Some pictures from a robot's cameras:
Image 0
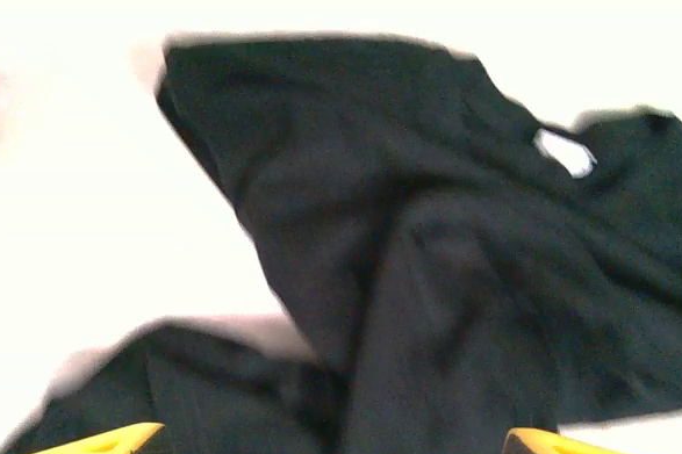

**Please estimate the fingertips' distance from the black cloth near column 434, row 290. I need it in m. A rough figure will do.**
0.16

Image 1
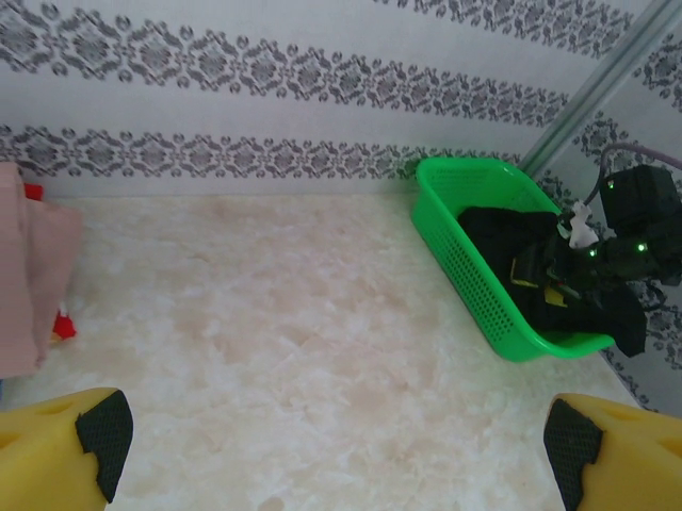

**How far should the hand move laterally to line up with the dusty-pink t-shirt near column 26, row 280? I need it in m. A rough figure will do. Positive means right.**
-0.27

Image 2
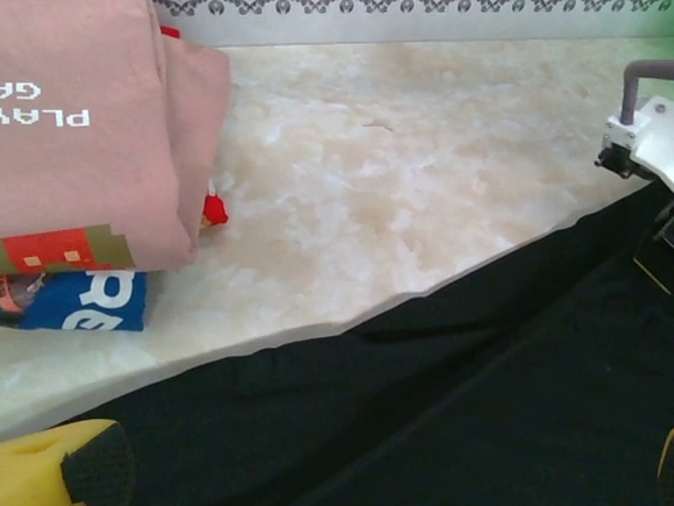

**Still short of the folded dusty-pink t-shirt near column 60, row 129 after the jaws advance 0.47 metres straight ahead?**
no

